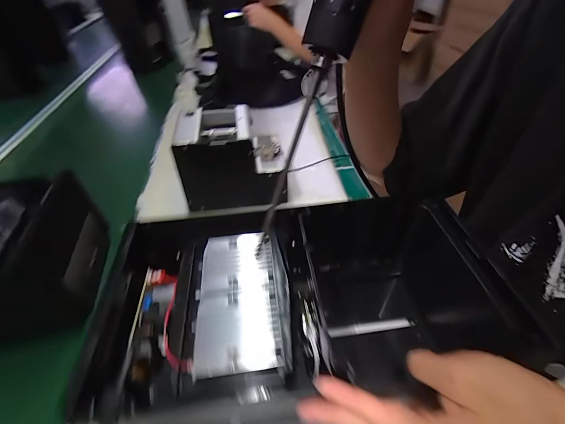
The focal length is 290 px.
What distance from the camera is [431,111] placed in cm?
30.6

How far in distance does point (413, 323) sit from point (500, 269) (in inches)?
5.30

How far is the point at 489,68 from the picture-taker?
0.25 meters

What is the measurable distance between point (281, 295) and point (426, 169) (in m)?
0.21

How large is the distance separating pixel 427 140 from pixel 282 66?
2.163 feet

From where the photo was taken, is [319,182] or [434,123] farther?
[319,182]

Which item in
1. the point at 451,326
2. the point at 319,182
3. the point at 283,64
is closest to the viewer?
the point at 451,326

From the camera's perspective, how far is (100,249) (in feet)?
1.54

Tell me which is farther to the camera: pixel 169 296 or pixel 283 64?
pixel 283 64

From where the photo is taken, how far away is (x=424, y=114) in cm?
31.3

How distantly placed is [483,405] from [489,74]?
25.0cm

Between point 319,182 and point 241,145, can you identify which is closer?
point 241,145

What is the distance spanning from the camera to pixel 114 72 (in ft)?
4.16

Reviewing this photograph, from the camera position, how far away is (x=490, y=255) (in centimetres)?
27.5

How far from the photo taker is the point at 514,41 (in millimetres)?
230

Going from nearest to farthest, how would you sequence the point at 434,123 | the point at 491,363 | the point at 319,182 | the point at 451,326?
1. the point at 491,363
2. the point at 434,123
3. the point at 451,326
4. the point at 319,182

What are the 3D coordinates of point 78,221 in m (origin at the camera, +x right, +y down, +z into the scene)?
(-0.310, 0.015, 0.449)

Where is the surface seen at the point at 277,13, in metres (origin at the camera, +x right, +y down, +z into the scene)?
(-0.021, -0.839, 1.247)

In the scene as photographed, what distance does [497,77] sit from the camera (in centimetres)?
24.5

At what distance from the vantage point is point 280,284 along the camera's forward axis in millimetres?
276

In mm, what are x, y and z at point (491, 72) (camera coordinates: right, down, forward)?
(176, -118, 248)

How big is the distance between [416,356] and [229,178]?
14.77 inches

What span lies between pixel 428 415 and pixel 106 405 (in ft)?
0.69
